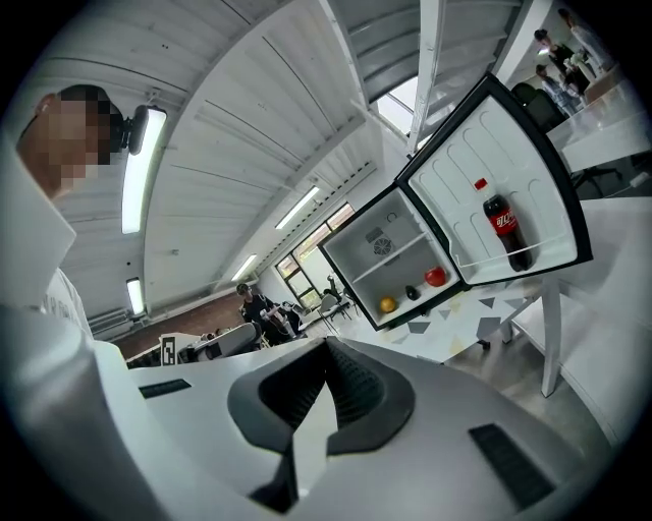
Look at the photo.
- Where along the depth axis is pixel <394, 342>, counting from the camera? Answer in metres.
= 0.501
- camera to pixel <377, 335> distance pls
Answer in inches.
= 24.6
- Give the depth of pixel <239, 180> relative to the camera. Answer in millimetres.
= 1886
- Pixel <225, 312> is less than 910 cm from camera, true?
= Yep.
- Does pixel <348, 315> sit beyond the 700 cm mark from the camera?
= Nope.
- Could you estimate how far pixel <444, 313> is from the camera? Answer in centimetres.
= 44.1
